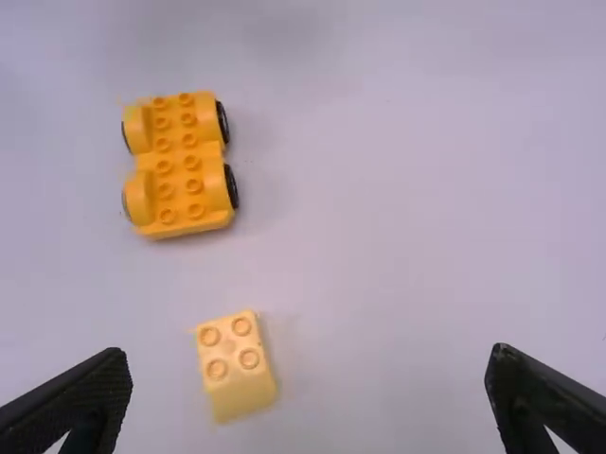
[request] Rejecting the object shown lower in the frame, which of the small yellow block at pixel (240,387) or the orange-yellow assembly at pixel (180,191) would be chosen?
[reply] The orange-yellow assembly.
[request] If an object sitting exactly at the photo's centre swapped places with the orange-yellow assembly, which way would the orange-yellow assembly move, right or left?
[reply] Right.
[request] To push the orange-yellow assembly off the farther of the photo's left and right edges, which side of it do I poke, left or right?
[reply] Left.
